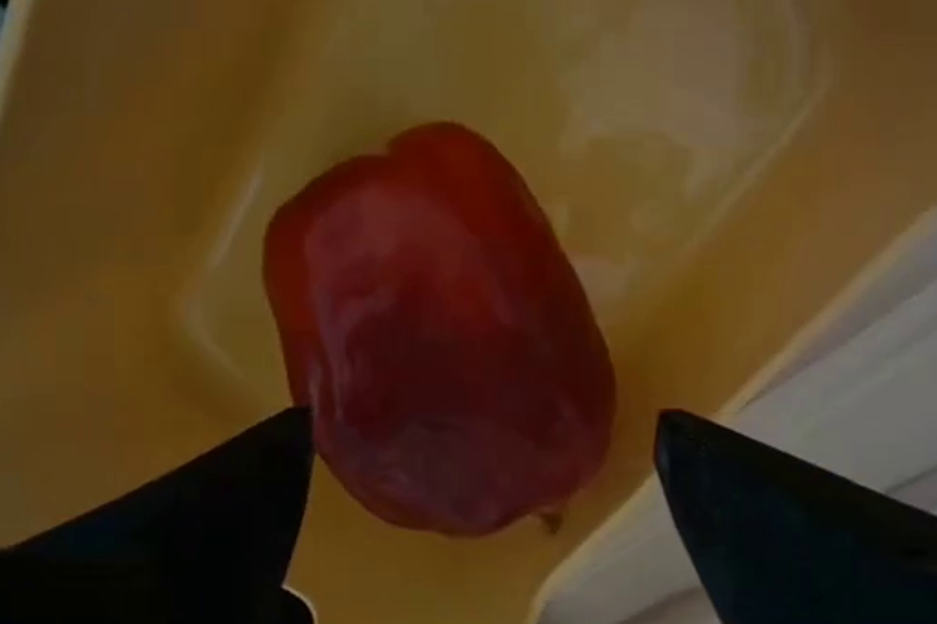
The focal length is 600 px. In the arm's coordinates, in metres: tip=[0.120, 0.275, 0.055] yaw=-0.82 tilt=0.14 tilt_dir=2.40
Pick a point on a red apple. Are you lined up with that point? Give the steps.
Red apple: pixel (439, 332)
Spot straight below the gripper: (497, 441)
Gap right in the picture ≈ -0.010 m
Gap up in the picture ≈ 0.022 m
Picture right, in the arm's axes = (cos(yaw), sin(yaw)) = (cos(-0.82), sin(-0.82)) = (0.682, -0.731)
Picture up, in the arm's axes = (-sin(yaw), cos(yaw)) = (0.731, 0.682)
Move = gap right * picture right + gap up * picture up = -0.010 * (0.682, -0.731) + 0.022 * (0.731, 0.682) = (0.009, 0.022) m
Goal = tip + move = (0.120, 0.275) + (0.009, 0.022) = (0.129, 0.297) m
Length of the move = sqrt(0.009^2 + 0.022^2) = 0.024 m
Lined up (within 0.02 m)? 0.024 >= 0.02, so no
